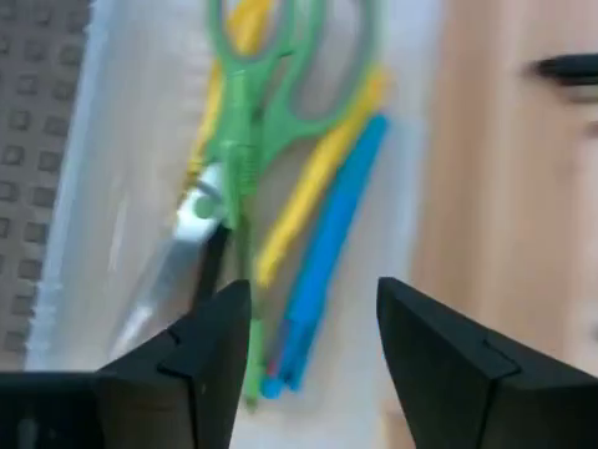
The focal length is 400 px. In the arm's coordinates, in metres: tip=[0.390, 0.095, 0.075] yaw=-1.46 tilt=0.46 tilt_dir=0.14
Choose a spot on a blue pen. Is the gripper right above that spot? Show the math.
Blue pen: pixel (329, 251)
Going straight down, the gripper lands at: (305, 289)
Error right in the picture: about 0.011 m
Error up in the picture: about 0.016 m
Picture right, in the arm's axes = (cos(yaw), sin(yaw)) = (cos(-1.46), sin(-1.46)) = (0.111, -0.994)
Picture up, in the arm's axes = (-sin(yaw), cos(yaw)) = (0.994, 0.111)
Move = error right * picture right + error up * picture up = 0.011 * (0.111, -0.994) + 0.016 * (0.994, 0.111) = (0.017, -0.009) m
Goal = tip + move = (0.390, 0.095) + (0.017, -0.009) = (0.407, 0.086) m
Distance to move = sqrt(0.017^2 + (-0.009)^2) = 0.019 m
Lined up (within 0.02 m)? 0.019 < 0.02, so yes
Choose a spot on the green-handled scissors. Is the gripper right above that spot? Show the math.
Green-handled scissors: pixel (253, 119)
Going straight down, the gripper lands at: (305, 289)
Error right in the picture: about -0.022 m
Error up in the picture: about 0.071 m
Picture right, in the arm's axes = (cos(yaw), sin(yaw)) = (cos(-1.46), sin(-1.46)) = (0.111, -0.994)
Picture up, in the arm's axes = (-sin(yaw), cos(yaw)) = (0.994, 0.111)
Move = error right * picture right + error up * picture up = -0.022 * (0.111, -0.994) + 0.071 * (0.994, 0.111) = (0.068, 0.030) m
Goal = tip + move = (0.390, 0.095) + (0.068, 0.030) = (0.458, 0.125) m
Distance to move = sqrt(0.068^2 + 0.030^2) = 0.074 m
Lined up (within 0.02 m)? 0.074 >= 0.02, so no
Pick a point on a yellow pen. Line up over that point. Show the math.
Yellow pen: pixel (314, 176)
Going straight down, the gripper lands at: (305, 289)
Error right in the picture: about 0.003 m
Error up in the picture: about 0.049 m
Picture right, in the arm's axes = (cos(yaw), sin(yaw)) = (cos(-1.46), sin(-1.46)) = (0.111, -0.994)
Picture up, in the arm's axes = (-sin(yaw), cos(yaw)) = (0.994, 0.111)
Move = error right * picture right + error up * picture up = 0.003 * (0.111, -0.994) + 0.049 * (0.994, 0.111) = (0.049, 0.002) m
Goal = tip + move = (0.390, 0.095) + (0.049, 0.002) = (0.439, 0.097) m
Distance to move = sqrt(0.049^2 + 0.002^2) = 0.049 m
Lined up to begin with (within 0.02 m)? 0.049 >= 0.02, so no
